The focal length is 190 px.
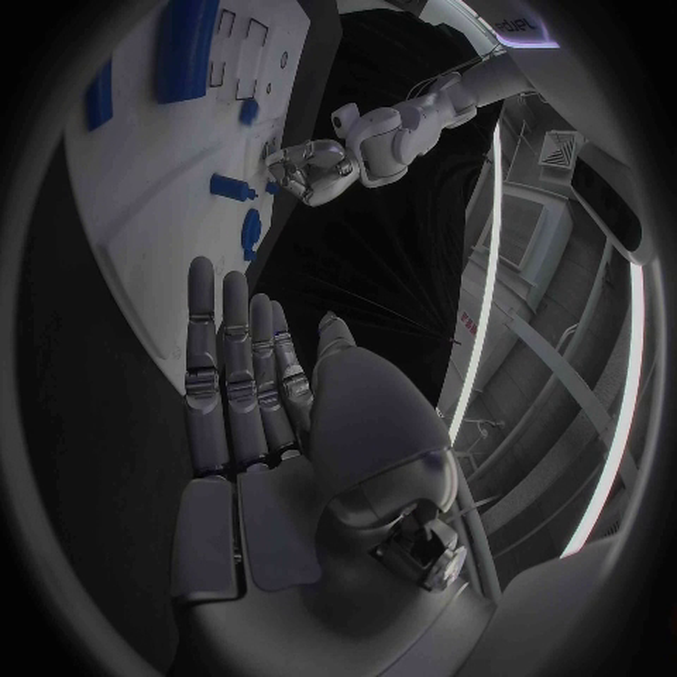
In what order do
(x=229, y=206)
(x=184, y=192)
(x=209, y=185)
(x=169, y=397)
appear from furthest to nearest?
1. (x=229, y=206)
2. (x=169, y=397)
3. (x=209, y=185)
4. (x=184, y=192)

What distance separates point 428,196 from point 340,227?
600 mm

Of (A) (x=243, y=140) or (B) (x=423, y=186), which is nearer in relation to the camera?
(A) (x=243, y=140)

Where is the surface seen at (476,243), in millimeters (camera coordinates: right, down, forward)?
(2068, -1101, 2157)

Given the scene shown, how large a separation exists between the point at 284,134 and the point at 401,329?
0.948 metres

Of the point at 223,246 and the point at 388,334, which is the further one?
the point at 388,334

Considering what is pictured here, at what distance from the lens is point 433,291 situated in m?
1.104

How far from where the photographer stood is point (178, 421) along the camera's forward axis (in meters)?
0.201

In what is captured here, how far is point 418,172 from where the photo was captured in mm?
890

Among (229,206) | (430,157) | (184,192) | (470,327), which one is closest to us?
(184,192)

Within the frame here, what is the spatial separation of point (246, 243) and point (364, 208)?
766mm

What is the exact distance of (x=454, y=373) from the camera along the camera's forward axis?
2136mm

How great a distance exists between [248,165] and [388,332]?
94.2 centimetres

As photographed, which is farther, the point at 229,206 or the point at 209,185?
the point at 229,206

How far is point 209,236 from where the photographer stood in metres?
0.165

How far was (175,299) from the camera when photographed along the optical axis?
0.135 m

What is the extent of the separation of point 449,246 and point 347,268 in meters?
0.742

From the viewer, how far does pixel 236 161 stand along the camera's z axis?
0.598 ft

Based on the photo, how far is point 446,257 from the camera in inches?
42.35

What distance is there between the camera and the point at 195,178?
0.112 m

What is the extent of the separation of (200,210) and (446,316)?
138.1 centimetres

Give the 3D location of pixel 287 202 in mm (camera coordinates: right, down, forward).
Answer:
(-158, -374, 578)

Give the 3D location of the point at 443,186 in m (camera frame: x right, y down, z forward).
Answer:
(0.707, -0.776, 0.947)
